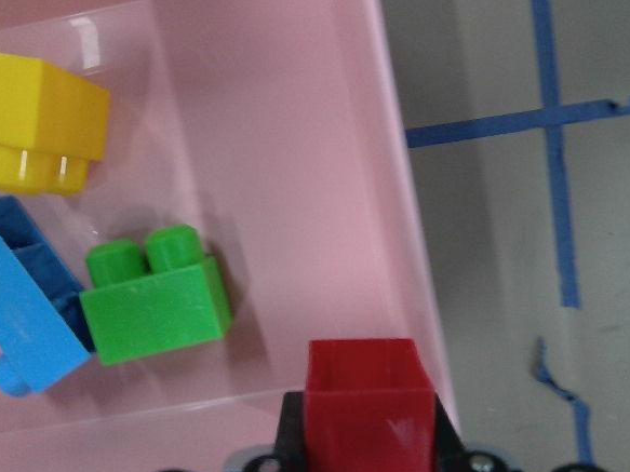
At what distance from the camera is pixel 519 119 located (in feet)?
0.869

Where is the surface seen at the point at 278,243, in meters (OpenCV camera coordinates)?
(-0.020, 0.004, 0.276)

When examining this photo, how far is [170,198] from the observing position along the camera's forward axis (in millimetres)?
276

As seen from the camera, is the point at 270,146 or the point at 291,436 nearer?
the point at 291,436

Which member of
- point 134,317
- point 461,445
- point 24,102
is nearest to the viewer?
point 461,445

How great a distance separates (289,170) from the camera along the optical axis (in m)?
0.272

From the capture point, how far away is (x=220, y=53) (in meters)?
0.267

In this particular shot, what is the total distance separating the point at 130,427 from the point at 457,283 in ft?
0.662

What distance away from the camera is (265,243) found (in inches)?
10.89

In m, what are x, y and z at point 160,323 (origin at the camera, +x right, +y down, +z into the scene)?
(-0.077, 0.044, 0.252)

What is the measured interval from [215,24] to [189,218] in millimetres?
104

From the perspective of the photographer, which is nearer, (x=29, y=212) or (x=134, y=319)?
(x=134, y=319)

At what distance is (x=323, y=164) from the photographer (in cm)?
27.1

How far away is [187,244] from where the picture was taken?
0.256m

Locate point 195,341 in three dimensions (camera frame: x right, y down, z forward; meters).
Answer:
(-0.060, 0.053, 0.252)

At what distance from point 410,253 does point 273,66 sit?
0.137 m

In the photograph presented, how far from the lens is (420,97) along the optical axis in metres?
0.266

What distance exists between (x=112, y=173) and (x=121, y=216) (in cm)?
2.4

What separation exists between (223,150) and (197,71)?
0.043 metres

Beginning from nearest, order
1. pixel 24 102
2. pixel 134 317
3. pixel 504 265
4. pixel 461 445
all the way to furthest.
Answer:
pixel 461 445 < pixel 24 102 < pixel 134 317 < pixel 504 265

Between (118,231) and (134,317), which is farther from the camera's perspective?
(118,231)

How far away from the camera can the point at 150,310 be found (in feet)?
0.825

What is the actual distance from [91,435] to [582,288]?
288 millimetres
